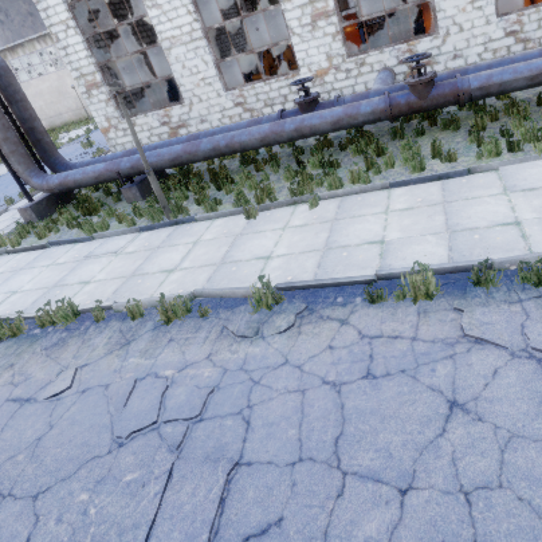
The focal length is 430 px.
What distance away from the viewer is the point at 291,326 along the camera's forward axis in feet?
18.6

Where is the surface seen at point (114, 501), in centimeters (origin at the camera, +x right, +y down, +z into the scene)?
(-144, 214, 455)

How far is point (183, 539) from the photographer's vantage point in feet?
12.8

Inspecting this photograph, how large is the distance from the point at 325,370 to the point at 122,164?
9862 mm

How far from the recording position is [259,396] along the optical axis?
495 centimetres

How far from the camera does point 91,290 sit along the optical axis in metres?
8.82

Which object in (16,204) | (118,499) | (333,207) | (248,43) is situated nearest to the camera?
(118,499)

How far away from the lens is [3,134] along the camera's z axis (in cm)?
1312

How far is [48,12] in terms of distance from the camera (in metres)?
15.0

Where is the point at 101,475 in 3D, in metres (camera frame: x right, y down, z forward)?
(-1.68, 2.04, 4.88)

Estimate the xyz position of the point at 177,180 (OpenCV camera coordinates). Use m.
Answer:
(-2.64, -2.68, 12.64)

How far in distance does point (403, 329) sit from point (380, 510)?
2.01 meters

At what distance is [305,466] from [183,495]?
1.14 metres

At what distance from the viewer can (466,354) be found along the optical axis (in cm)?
434

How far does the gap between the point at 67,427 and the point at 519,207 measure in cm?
682

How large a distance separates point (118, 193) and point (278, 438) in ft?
36.3

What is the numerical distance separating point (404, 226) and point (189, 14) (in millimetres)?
11308

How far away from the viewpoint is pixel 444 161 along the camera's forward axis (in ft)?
27.3

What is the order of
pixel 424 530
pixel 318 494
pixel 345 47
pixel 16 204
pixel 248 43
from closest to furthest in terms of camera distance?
pixel 424 530, pixel 318 494, pixel 345 47, pixel 16 204, pixel 248 43

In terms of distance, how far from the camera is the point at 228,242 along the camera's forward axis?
854 centimetres

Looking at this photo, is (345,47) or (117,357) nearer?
(117,357)

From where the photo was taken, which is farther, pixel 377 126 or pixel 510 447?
pixel 377 126

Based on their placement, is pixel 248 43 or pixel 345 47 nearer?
pixel 345 47
